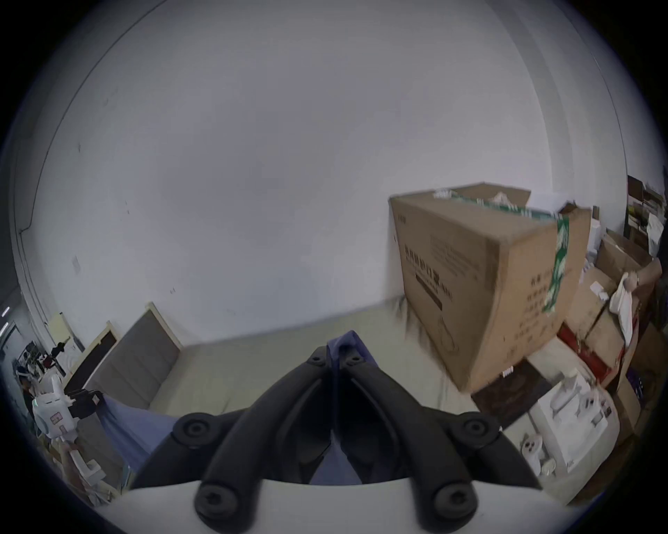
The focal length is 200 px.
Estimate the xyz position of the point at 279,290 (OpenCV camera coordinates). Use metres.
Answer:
(-0.265, 0.114, 0.937)

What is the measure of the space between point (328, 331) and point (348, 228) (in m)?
0.48

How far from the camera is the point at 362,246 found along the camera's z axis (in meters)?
0.88

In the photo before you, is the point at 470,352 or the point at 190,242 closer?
the point at 470,352

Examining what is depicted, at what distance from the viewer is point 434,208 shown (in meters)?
0.49

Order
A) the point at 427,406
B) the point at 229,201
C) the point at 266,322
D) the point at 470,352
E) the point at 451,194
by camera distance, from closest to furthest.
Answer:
the point at 470,352
the point at 427,406
the point at 451,194
the point at 229,201
the point at 266,322

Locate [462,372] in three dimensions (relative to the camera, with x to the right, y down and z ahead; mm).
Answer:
(368, 300, 435)

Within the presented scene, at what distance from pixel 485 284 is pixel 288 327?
91.1 cm

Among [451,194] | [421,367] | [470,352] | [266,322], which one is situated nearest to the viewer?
[470,352]

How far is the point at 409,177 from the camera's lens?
757mm

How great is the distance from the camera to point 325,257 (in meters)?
0.89

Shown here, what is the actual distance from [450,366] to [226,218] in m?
1.05

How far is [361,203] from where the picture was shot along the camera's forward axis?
31.46 inches

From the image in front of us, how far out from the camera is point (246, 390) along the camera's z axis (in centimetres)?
66.5

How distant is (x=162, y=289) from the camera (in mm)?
891

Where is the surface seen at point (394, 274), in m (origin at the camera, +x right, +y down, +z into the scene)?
(0.300, 0.037, 0.945)

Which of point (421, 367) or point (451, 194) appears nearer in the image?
point (421, 367)

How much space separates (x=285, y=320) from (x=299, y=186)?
67.4cm

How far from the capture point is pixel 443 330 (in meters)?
0.55

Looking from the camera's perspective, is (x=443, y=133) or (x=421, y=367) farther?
(x=443, y=133)

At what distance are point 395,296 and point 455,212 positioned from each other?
2.116 feet

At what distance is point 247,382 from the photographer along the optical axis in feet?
2.31

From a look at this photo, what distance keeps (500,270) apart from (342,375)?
1.112 feet
